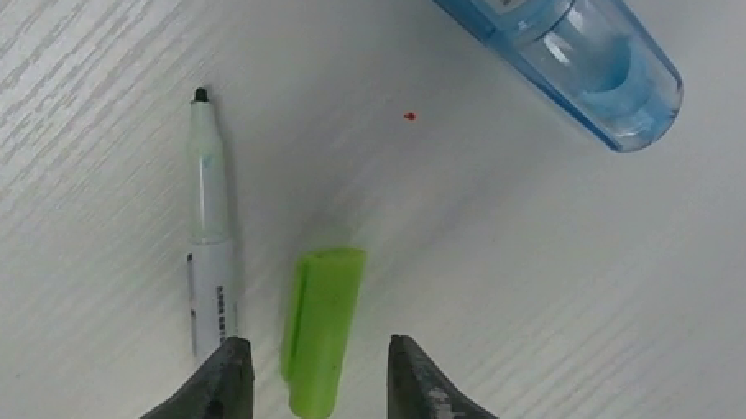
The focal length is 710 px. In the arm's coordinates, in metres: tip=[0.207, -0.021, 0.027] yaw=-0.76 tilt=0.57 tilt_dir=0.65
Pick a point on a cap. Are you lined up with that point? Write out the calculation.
Cap: at (329, 270)
Spot straight below the gripper: (313, 327)
Offset right in the picture ≈ 0.004 m
Offset up in the picture ≈ 0.015 m
Picture right, in the arm's axes = (cos(yaw), sin(yaw)) = (cos(-0.76), sin(-0.76)) = (0.725, -0.689)
Picture up, in the arm's axes = (-sin(yaw), cos(yaw)) = (0.689, 0.725)
Move = offset right * picture right + offset up * picture up = 0.004 * (0.725, -0.689) + 0.015 * (0.689, 0.725) = (0.013, 0.008) m
Target = tip + move = (0.207, -0.021) + (0.013, 0.008) = (0.220, -0.013) m
Distance to move = sqrt(0.013^2 + 0.008^2) = 0.015 m
Lined up (within 0.02 m)? 0.015 < 0.02, so yes
